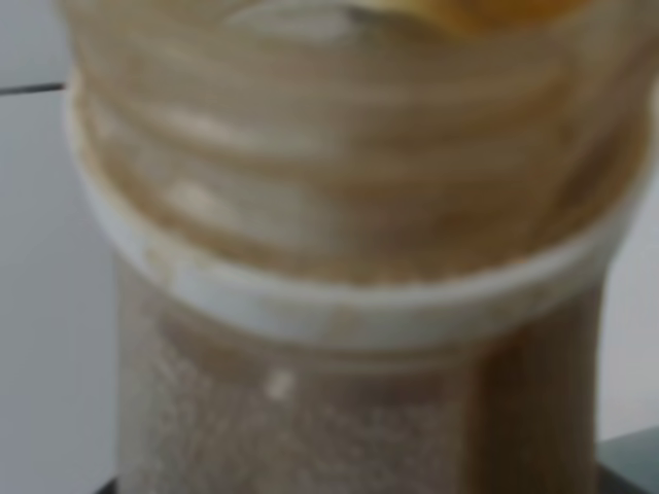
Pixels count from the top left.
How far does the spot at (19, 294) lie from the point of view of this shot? Approx. 11.3 inches.
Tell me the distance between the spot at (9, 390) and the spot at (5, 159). Approx. 4.4 inches.
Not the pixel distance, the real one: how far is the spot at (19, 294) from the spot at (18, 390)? Approx. 1.7 inches.
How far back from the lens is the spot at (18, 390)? Approx. 10.9 inches.
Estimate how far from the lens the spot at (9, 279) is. Approx. 11.3 inches.
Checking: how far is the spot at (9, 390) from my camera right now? Approx. 10.9 inches.
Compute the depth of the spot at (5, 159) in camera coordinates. Approx. 12.1 inches.
